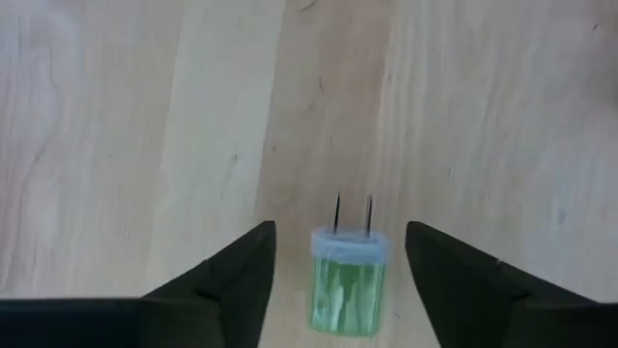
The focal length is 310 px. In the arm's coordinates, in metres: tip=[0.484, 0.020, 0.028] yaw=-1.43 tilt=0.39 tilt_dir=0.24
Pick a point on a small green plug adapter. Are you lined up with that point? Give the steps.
Small green plug adapter: at (348, 283)
Spot straight below the gripper: (337, 224)
Offset right in the image ~ 0.003 m
Offset up in the image ~ -0.020 m
Image right, in the arm's axes = (cos(yaw), sin(yaw)) = (cos(-1.43), sin(-1.43)) = (0.140, -0.990)
Image up, in the arm's axes = (-sin(yaw), cos(yaw)) = (0.990, 0.140)
Move = offset right * image right + offset up * image up = 0.003 * (0.140, -0.990) + (-0.020) * (0.990, 0.140) = (-0.019, -0.006) m
Target = tip + move = (0.484, 0.020) + (-0.019, -0.006) = (0.465, 0.014) m
Length of the move = sqrt((-0.019)**2 + (-0.006)**2) = 0.01992 m
Lined up (within 0.02 m)? 0.01992 < 0.02, so yes
